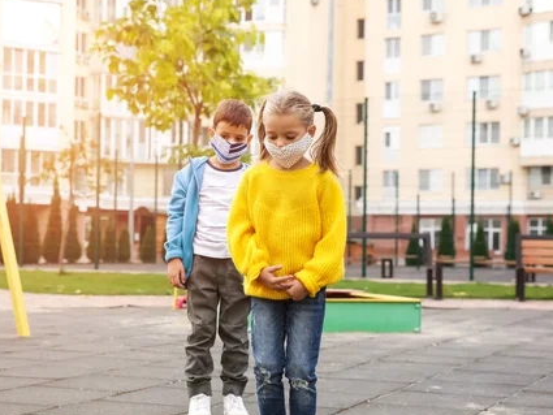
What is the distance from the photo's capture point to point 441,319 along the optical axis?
42.0 feet

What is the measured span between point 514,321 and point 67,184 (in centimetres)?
3906

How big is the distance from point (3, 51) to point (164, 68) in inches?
1335

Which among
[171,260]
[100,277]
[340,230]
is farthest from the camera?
[100,277]

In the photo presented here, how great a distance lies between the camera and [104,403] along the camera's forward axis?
589 centimetres

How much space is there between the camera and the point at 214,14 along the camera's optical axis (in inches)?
700

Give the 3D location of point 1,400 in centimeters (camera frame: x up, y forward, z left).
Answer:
(-104, 594, 148)

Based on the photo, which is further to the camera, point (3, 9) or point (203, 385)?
point (3, 9)

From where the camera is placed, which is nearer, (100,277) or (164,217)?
(100,277)

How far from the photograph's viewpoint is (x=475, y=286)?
20.8 m

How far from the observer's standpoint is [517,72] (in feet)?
164

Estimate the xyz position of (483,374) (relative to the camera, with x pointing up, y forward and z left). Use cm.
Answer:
(-115, 762, -142)

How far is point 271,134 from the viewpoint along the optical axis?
4.30m

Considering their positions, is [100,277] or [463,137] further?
[463,137]

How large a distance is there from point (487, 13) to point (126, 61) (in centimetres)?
3576

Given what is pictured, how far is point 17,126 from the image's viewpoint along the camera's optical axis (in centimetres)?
4970

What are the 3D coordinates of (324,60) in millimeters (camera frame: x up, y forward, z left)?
(7147, 53945, -2339)

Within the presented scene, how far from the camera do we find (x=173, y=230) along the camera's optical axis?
549 centimetres

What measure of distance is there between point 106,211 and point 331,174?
45828 mm

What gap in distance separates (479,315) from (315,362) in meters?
9.52

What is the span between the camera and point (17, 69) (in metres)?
50.1

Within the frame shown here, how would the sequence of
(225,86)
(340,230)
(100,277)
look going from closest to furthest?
(340,230) → (225,86) → (100,277)

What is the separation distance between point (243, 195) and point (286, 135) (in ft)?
1.09
